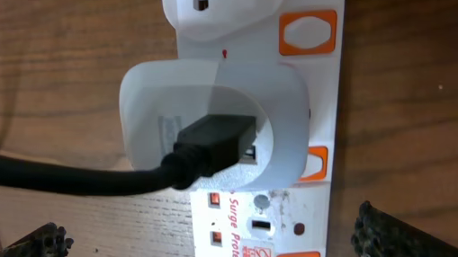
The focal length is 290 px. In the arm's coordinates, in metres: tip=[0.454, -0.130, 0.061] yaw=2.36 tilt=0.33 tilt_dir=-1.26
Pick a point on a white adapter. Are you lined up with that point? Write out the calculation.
White adapter: pixel (177, 90)
Spot straight below the gripper: (237, 161)
Gap right in the image ≈ -0.010 m
Gap up in the image ≈ 0.047 m
Image right, in the arm's axes = (cos(yaw), sin(yaw)) = (cos(2.36), sin(2.36)) = (-0.710, 0.704)
Image up, in the arm's axes = (-sin(yaw), cos(yaw)) = (-0.704, -0.710)
Move = gap right · image right + gap up · image up = -0.010 · (-0.710, 0.704) + 0.047 · (-0.704, -0.710) = (-0.026, -0.040) m
Target = tip + move = (0.454, -0.130) + (-0.026, -0.040) = (0.428, -0.170) m
Length of the move = √((-0.026)² + (-0.040)²) = 0.048 m
Lined up (within 0.02 m)? 0.048 ≥ 0.02, so no
